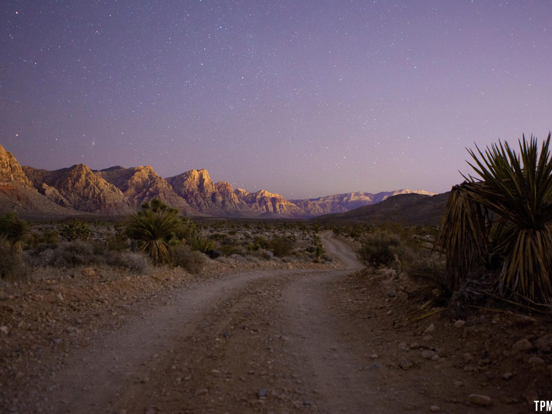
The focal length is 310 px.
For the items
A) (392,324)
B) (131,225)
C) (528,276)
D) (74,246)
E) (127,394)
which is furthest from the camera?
(131,225)

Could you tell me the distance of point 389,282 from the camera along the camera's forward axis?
9.23 metres

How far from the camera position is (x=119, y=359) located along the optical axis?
15.4 feet

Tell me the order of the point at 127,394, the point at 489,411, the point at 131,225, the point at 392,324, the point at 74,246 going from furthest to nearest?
the point at 131,225 > the point at 74,246 > the point at 392,324 > the point at 127,394 > the point at 489,411

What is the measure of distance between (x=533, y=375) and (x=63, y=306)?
7888 mm

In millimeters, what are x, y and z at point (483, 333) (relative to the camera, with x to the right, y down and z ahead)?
(3175, 1938, 4582)

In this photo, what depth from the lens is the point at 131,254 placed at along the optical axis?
11.3m

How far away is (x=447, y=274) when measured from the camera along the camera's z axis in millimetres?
5965

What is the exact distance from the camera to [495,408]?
314cm

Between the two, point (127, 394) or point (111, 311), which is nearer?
point (127, 394)

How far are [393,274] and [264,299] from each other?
428cm

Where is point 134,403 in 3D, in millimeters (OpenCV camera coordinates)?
(-1571, 2210, 3564)

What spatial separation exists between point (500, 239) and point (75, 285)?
9.64 metres

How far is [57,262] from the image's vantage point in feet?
32.1

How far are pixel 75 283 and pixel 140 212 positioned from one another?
6004 millimetres

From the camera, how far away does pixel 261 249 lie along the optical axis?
24340mm

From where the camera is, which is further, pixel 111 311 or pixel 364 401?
pixel 111 311

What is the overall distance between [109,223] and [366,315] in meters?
62.7

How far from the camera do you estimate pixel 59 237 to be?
23.8m

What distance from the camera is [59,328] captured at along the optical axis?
18.5ft

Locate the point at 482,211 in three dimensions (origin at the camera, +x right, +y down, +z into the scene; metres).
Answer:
(4.55, 0.10, 6.55)

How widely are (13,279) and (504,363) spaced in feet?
31.1

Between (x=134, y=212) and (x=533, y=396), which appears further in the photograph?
(x=134, y=212)
